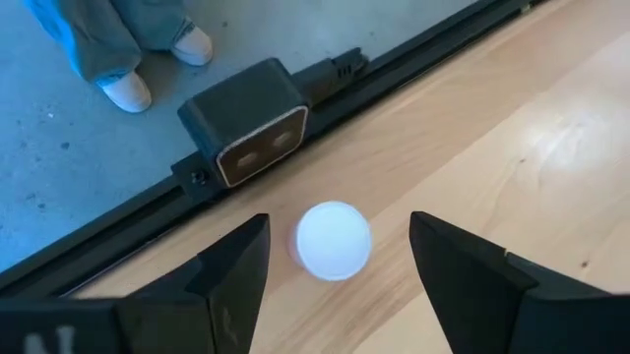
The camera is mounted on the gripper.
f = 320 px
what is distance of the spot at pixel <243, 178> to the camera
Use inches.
~6.1 inches
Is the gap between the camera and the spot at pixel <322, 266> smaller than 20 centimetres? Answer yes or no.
yes
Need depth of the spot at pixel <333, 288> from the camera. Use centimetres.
~16.6 centimetres
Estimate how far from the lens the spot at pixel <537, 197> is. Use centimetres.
~19.7 centimetres
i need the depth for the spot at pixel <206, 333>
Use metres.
~0.057 metres
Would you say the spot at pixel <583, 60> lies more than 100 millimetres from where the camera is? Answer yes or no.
yes
